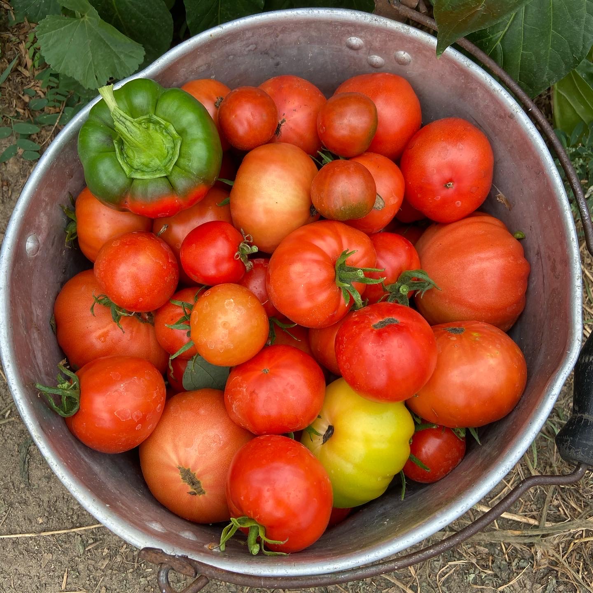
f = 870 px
Along its longest axis, how long is the tomato calyx seen at (251, 536)? Report lengths in cm. Digits only.
Answer: 3.9
Judging by the image, how wide do you think the small red tomato seen at (280, 493) is? Report lengths in cm. Digits only.
Answer: 7.1
I'm wondering whether the green bell pepper is less wide than 6 cm. Reply YES or NO.
Answer: NO
What's farther from the viewpoint: the tomato calyx seen at (251, 536) or the green leaf seen at (87, 47)?
Answer: green leaf
how big is the large red tomato seen at (192, 455) lengthwise
Report lengths in cm. Digits only.
Answer: 8.4
